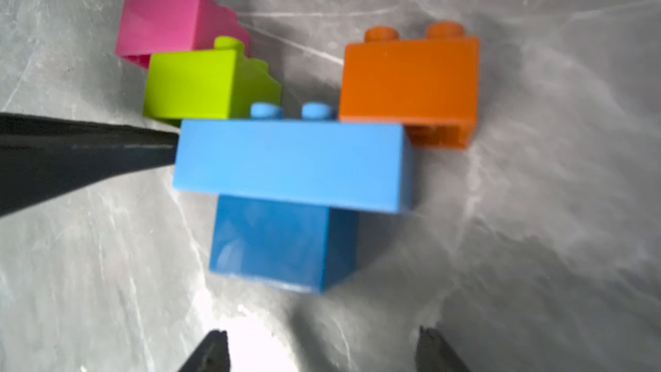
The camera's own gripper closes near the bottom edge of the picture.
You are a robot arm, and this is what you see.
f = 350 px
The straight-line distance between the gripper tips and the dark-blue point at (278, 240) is 33 mm.
